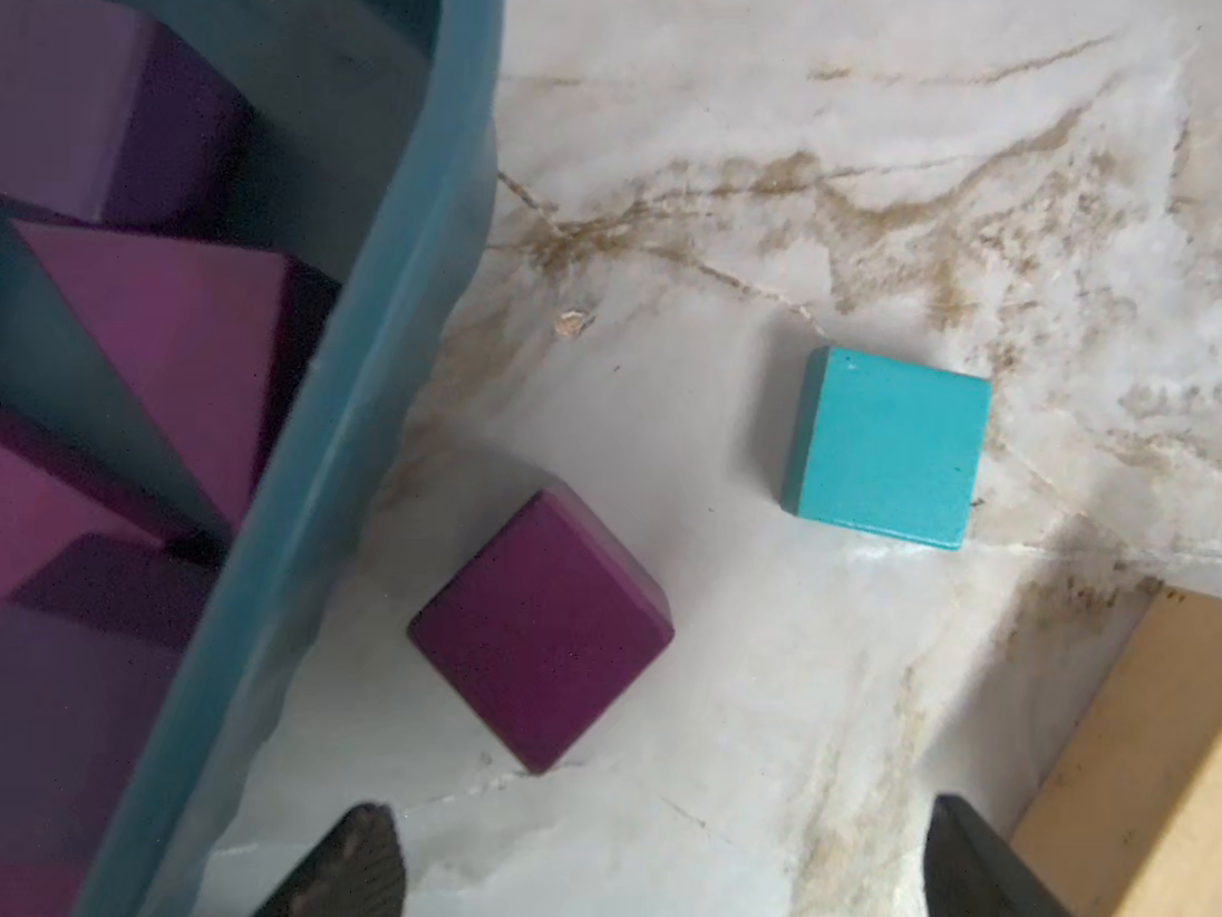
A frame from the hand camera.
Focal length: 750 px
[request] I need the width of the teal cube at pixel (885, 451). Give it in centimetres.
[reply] 3.2 centimetres or so.
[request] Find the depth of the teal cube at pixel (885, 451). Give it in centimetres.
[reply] About 12.7 centimetres.
